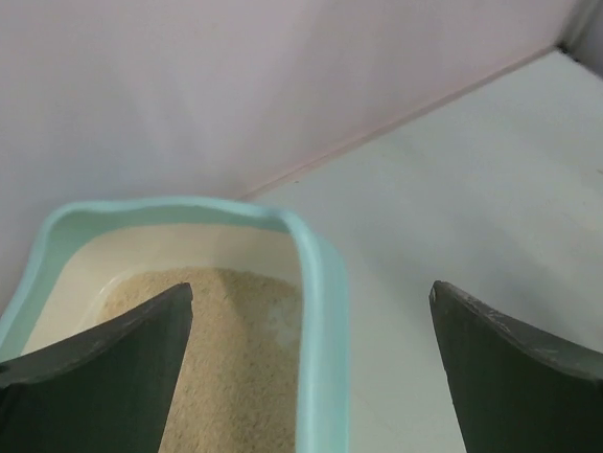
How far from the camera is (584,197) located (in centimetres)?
56.6

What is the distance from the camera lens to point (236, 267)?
0.528 metres

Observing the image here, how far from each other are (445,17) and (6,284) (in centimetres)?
64.1

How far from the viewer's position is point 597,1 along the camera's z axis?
68.8 centimetres

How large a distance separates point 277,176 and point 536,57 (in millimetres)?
531

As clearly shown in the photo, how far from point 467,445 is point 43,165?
43.1 centimetres

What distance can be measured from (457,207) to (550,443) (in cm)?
52.7

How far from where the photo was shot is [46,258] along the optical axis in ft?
1.461

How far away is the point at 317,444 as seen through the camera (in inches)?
12.09

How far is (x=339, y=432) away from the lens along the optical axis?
0.340 m

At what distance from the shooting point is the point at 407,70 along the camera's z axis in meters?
0.576

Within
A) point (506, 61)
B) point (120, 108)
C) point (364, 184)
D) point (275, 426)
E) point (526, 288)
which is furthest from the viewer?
point (506, 61)

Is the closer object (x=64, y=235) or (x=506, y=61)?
(x=64, y=235)

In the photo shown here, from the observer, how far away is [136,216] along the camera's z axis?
0.462 m

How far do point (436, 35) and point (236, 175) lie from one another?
332mm

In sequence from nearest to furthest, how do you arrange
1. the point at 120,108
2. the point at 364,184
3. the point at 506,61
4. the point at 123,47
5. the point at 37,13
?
the point at 37,13 → the point at 123,47 → the point at 120,108 → the point at 364,184 → the point at 506,61

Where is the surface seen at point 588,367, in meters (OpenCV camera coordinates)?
(0.054, 0.027, 0.074)

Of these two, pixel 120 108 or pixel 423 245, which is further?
pixel 423 245

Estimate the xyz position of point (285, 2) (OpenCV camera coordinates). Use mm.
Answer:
(-15, -219, 403)

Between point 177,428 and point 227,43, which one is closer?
point 227,43

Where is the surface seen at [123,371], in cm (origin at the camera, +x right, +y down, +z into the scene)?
(-4.2, 3.4, 9.6)

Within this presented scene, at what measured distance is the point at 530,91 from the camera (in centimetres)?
68.2

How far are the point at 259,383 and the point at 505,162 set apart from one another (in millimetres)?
470
